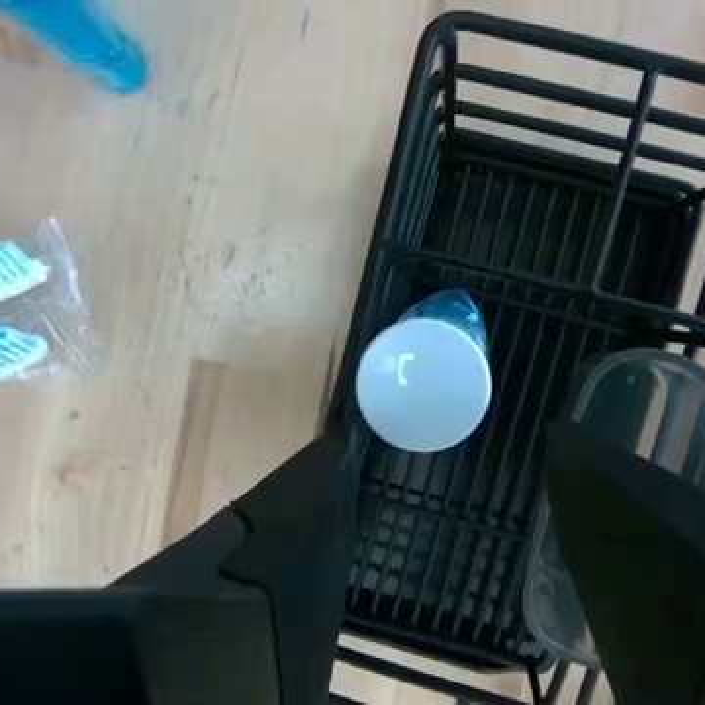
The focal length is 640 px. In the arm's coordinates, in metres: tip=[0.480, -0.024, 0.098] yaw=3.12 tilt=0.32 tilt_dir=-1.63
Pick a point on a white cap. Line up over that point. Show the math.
White cap: pixel (422, 378)
Going straight down, the gripper lands at: (431, 392)
Gap right in the picture ≈ -0.007 m
Gap up in the picture ≈ 0.013 m
Picture right, in the arm's axes = (cos(yaw), sin(yaw)) = (cos(3.12), sin(3.12)) = (-1.000, 0.022)
Picture up, in the arm's axes = (-sin(yaw), cos(yaw)) = (-0.022, -1.000)
Move = gap right × picture right + gap up × picture up = -0.007 × (-1.000, 0.022) + 0.013 × (-0.022, -1.000) = (0.007, -0.013) m
Target = tip + move = (0.480, -0.024) + (0.007, -0.013) = (0.487, -0.037) m
Distance to move = √(0.007² + (-0.013)²) = 0.015 m
Already lined up (within 0.02 m)? 0.015 < 0.02, so yes
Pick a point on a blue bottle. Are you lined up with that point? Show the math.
Blue bottle: pixel (69, 38)
Going straight down, the gripper lands at: (431, 392)
Gap right in the picture ≈ -0.094 m
Gap up in the picture ≈ 0.094 m
Picture right, in the arm's axes = (cos(yaw), sin(yaw)) = (cos(3.12), sin(3.12)) = (-1.000, 0.022)
Picture up, in the arm's axes = (-sin(yaw), cos(yaw)) = (-0.022, -1.000)
Move = gap right × picture right + gap up × picture up = -0.094 × (-1.000, 0.022) + 0.094 × (-0.022, -1.000) = (0.092, -0.096) m
Target = tip + move = (0.480, -0.024) + (0.092, -0.096) = (0.572, -0.120) m
Distance to move = √(0.092² + (-0.096)²) = 0.133 m
Lined up (within 0.02 m)? 0.133 ≥ 0.02, so no
